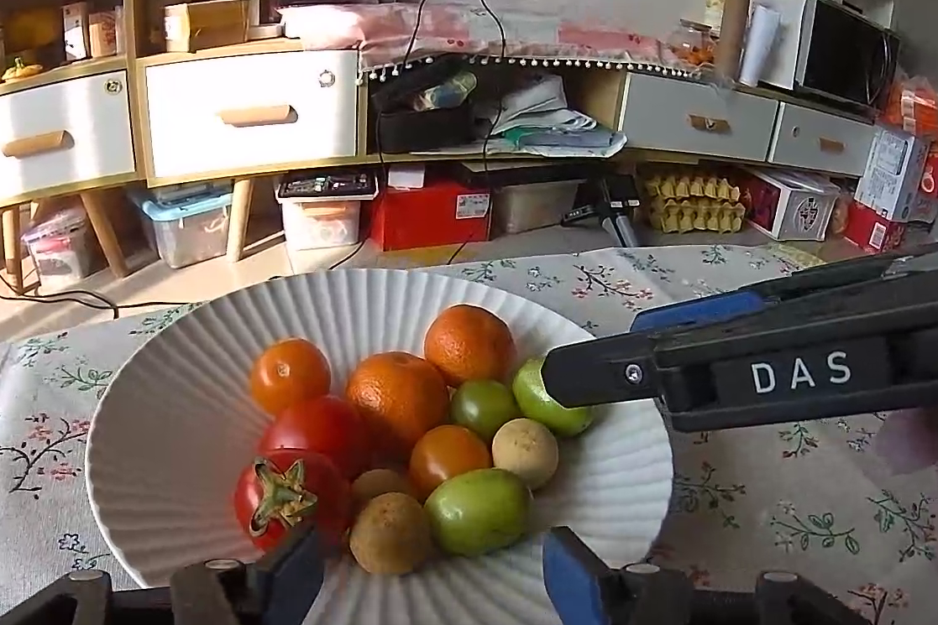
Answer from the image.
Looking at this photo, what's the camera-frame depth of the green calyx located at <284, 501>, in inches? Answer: 6.7
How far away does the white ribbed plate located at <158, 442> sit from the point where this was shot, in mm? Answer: 208
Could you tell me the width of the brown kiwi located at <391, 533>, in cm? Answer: 2.5
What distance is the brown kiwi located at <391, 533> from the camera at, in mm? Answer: 178
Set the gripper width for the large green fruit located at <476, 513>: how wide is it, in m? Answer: 0.032
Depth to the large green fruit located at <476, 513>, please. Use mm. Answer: 185
